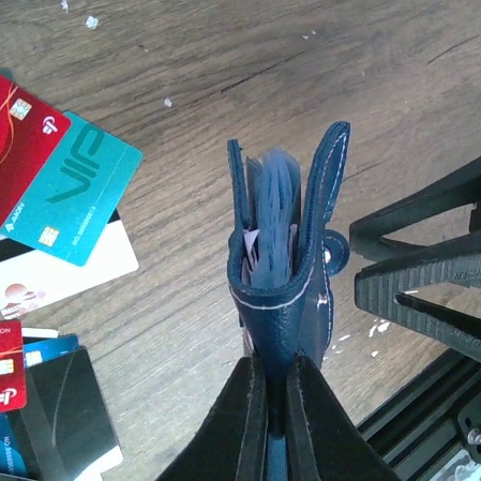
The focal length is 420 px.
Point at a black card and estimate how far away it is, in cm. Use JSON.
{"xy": [63, 432], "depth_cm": 27.2}
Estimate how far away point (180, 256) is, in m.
0.297
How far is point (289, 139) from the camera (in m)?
0.323
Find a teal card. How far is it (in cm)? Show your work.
Pixel: (61, 215)
Edge pixels: (40, 250), (105, 132)
Apparent size = √((105 - 40)² + (250 - 132)²) = 135 px
Physical size ≈ 8.5 cm
Depth = focal length · physical size / apparent size = 420 · 8.5 / 135 = 26.4 cm
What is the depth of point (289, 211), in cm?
9.6
